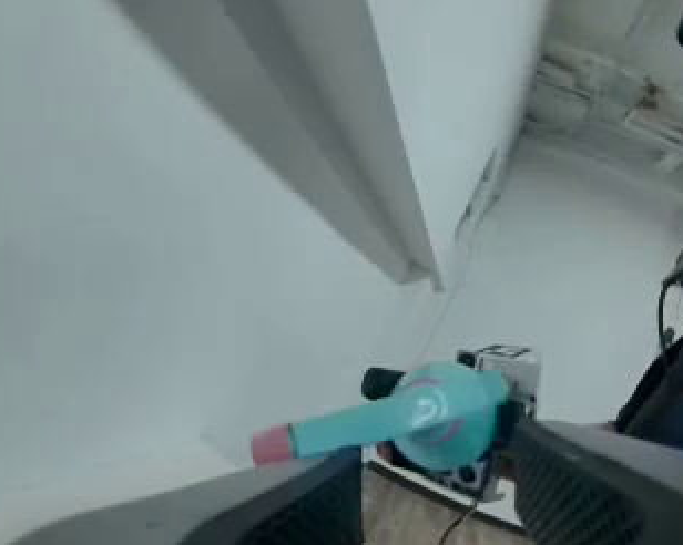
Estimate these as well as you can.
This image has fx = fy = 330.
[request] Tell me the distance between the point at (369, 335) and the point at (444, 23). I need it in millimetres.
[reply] About 1304 millimeters
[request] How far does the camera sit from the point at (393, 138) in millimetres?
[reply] About 529 millimeters
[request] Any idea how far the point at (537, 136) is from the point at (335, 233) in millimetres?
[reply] About 2372 millimeters
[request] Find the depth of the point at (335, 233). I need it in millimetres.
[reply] About 824 millimeters
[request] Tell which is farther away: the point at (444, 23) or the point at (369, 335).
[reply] The point at (369, 335)
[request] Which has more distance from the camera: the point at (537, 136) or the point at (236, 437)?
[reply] The point at (537, 136)
